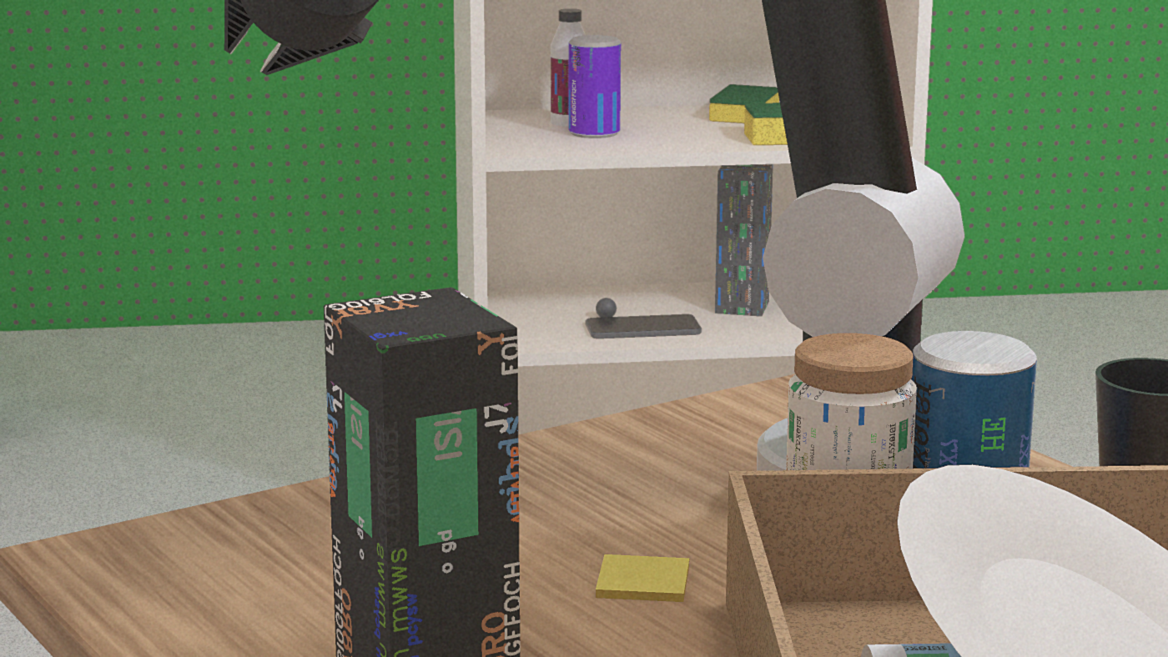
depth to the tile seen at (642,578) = 1.16 metres
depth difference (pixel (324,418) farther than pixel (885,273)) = 2.08 metres
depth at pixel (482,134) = 2.62 metres
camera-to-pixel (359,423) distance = 0.99 metres
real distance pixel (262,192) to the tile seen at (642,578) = 2.60 metres
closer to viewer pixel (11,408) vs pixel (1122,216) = pixel (11,408)
